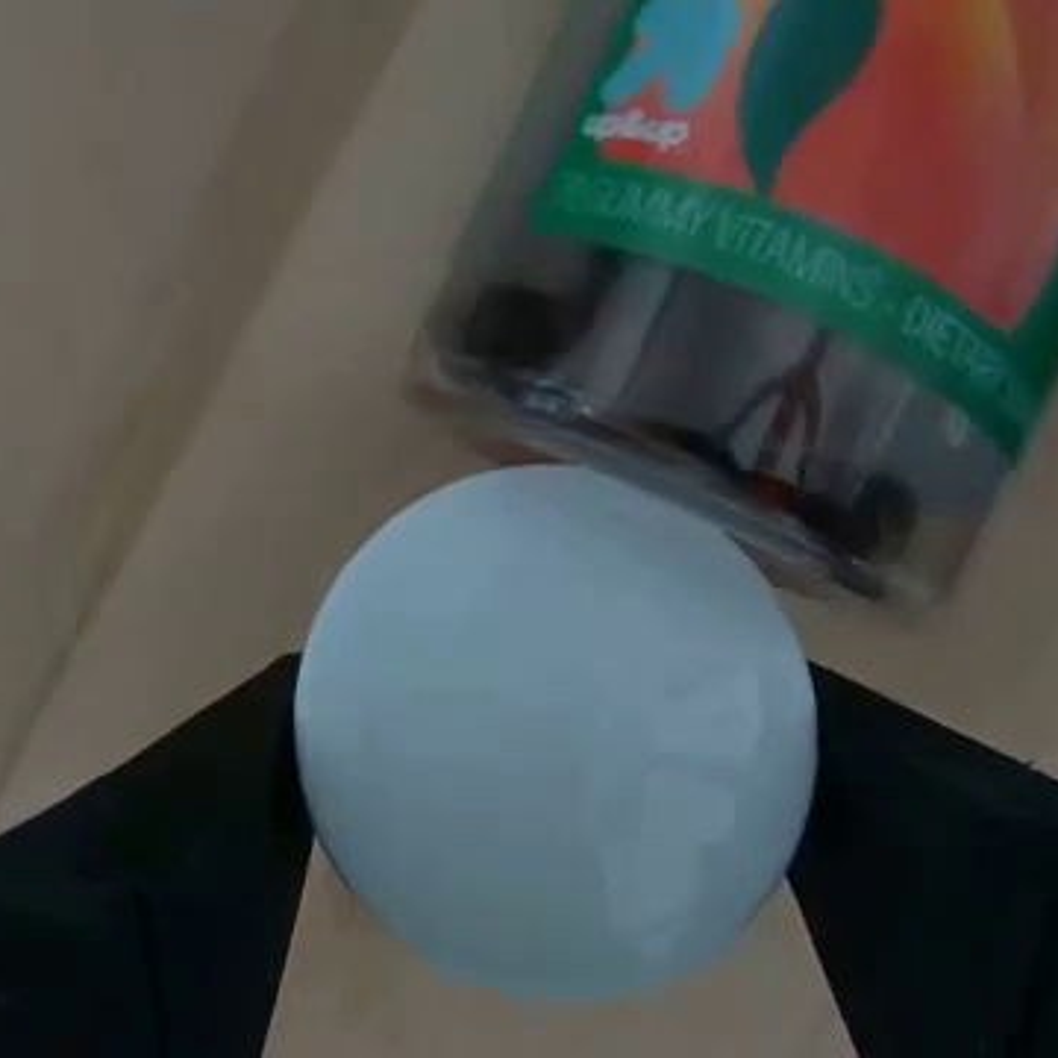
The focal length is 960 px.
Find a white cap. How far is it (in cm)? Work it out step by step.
Position in the image: (556, 771)
Endpoints: (555, 465), (555, 1000)
Size in the image = 1000 - 465 = 535 px
Real size: about 4.9 cm
Depth = focal length * real size / size in the image = 960 * 4.9 / 535 = 8.8 cm
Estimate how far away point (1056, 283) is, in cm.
9.7
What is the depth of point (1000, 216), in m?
0.093
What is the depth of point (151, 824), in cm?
6.5
